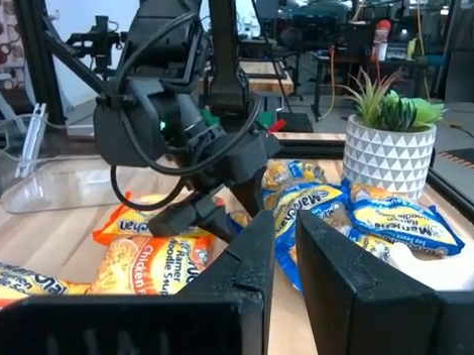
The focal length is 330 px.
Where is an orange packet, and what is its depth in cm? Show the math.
Location: (151, 264)
Endpoints: (96, 271), (208, 258)
Size in pixels = √((208 - 96)² + (271 - 258)²) = 113 px
Real size ≈ 10.8 cm
Distance = focal length × real size / size in pixels = 330 × 10.8 / 113 = 31.5 cm
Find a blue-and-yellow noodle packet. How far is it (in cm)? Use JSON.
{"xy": [386, 214], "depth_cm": 43.1}
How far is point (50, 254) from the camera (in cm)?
38.6
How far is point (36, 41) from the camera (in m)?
0.590
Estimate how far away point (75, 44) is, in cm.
152.8
